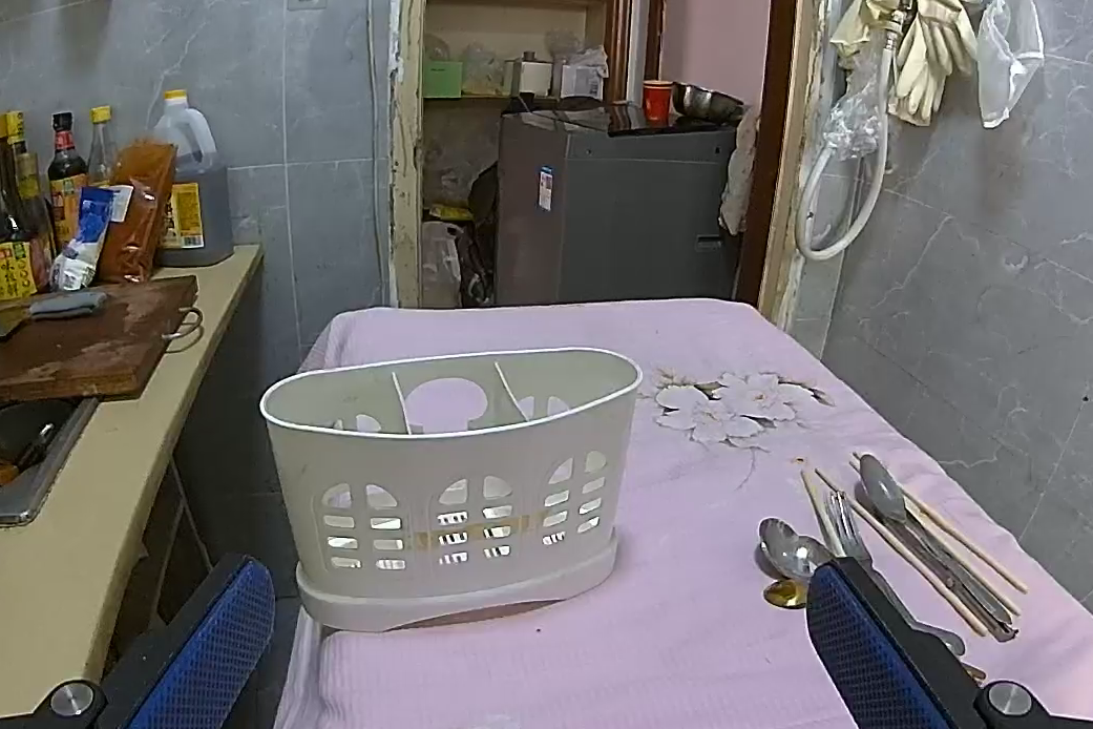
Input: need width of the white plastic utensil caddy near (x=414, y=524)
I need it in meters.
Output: 0.17 metres
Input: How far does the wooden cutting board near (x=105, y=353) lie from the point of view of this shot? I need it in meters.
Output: 0.51 metres
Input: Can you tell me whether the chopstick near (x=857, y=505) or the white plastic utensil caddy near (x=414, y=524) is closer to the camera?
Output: the white plastic utensil caddy
